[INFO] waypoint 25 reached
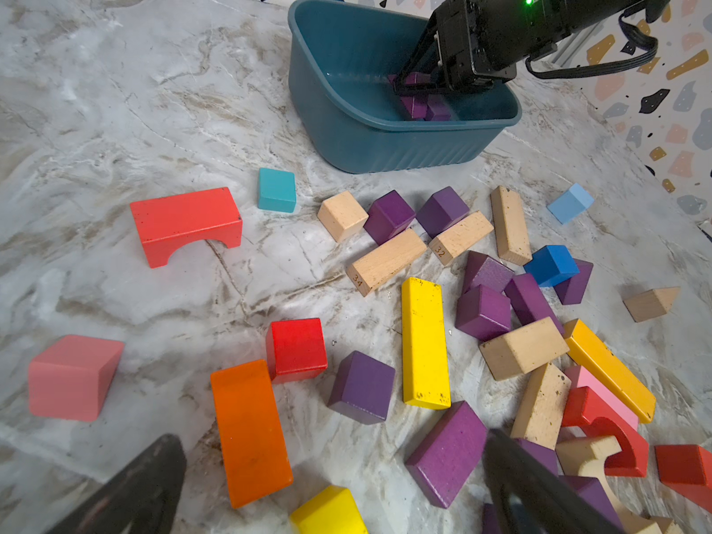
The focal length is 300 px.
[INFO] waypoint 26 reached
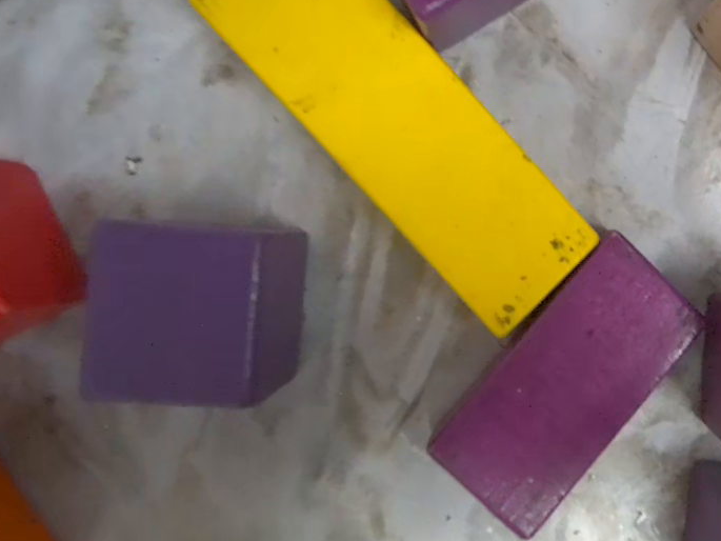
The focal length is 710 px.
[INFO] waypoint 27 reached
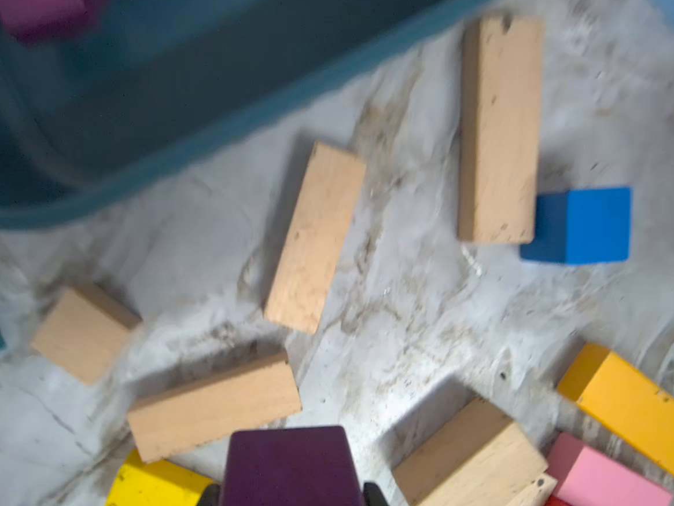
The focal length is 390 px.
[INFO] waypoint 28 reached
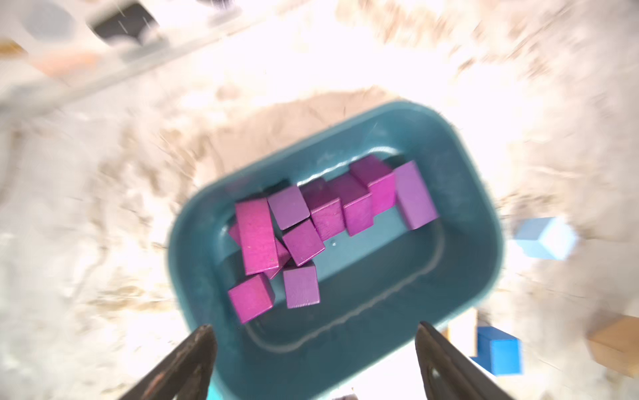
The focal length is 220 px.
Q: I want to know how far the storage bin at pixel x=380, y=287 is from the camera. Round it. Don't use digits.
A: twenty-three centimetres
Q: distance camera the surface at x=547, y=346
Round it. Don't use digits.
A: twenty-four centimetres
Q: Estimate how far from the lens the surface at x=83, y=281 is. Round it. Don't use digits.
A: twenty centimetres
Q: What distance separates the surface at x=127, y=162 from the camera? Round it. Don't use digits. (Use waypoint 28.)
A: twenty-one centimetres
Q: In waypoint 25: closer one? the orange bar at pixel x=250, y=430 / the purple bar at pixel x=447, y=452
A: the orange bar
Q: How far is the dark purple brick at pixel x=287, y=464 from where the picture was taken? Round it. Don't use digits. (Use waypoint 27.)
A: eight centimetres
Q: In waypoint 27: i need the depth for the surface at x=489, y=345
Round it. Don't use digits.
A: twenty centimetres
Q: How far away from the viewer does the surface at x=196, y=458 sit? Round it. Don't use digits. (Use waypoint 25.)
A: fifteen centimetres
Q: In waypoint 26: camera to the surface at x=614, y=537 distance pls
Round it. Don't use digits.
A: sixteen centimetres
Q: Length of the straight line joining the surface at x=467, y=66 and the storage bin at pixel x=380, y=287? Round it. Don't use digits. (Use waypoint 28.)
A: twenty-six centimetres
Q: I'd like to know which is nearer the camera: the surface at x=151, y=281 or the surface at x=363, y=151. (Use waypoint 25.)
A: the surface at x=151, y=281
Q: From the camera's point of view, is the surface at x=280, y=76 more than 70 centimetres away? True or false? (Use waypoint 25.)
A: false
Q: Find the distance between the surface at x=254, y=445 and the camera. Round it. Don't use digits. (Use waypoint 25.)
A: fourteen centimetres
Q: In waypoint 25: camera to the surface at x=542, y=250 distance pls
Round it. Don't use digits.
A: thirty-one centimetres
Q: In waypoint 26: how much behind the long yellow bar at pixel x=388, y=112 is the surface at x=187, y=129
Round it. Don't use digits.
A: two centimetres
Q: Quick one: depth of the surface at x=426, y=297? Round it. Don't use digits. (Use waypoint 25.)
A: twenty-four centimetres
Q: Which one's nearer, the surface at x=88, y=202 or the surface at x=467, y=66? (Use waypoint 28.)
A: the surface at x=88, y=202
